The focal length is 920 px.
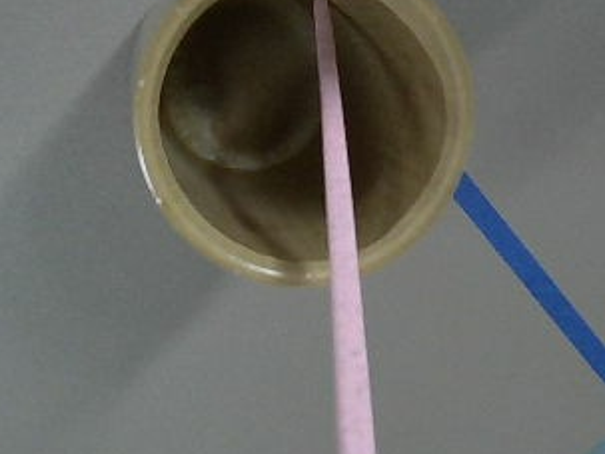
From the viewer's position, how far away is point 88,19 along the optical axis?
32.7 centimetres

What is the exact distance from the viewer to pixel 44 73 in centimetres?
32.9

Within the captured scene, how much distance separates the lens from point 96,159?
340 mm

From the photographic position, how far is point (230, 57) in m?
0.322

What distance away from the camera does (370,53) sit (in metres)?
0.262

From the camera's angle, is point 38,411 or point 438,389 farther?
point 438,389

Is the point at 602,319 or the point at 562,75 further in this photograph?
the point at 602,319

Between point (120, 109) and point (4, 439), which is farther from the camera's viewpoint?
point (4, 439)

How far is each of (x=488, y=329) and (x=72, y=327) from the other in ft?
0.551

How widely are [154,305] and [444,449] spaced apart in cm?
13.9

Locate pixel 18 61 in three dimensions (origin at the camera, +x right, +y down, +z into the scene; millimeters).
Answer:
(-101, -59, 327)

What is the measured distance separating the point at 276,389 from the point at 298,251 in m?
0.143

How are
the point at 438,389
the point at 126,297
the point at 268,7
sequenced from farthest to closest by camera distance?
the point at 438,389 > the point at 126,297 > the point at 268,7

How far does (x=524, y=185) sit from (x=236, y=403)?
14.5 cm

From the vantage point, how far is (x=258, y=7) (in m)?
0.317

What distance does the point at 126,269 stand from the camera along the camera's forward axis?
1.155ft

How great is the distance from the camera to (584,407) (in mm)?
404

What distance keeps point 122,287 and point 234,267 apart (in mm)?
136

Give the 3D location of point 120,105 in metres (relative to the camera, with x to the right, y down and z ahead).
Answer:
(-0.067, -0.045, 0.337)

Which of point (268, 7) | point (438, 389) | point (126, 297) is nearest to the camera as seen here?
point (268, 7)

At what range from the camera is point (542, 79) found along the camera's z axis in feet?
1.195

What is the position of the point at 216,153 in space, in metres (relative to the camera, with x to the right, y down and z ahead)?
(-0.031, -0.027, 0.330)
